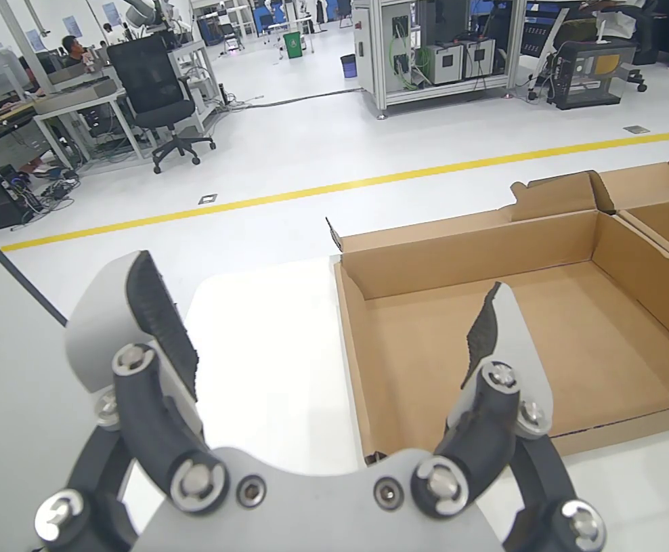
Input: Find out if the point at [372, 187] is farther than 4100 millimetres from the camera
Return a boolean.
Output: False
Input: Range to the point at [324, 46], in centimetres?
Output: 541.3 centimetres.
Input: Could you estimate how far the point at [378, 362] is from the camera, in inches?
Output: The point at [378, 362] sits about 12.7 inches away.
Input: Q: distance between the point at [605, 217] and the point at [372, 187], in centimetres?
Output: That's roughly 175.9 centimetres.
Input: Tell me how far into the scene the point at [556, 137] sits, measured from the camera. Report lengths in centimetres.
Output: The point at [556, 137] sits about 220.9 centimetres away.
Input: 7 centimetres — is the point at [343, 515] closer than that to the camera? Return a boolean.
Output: True
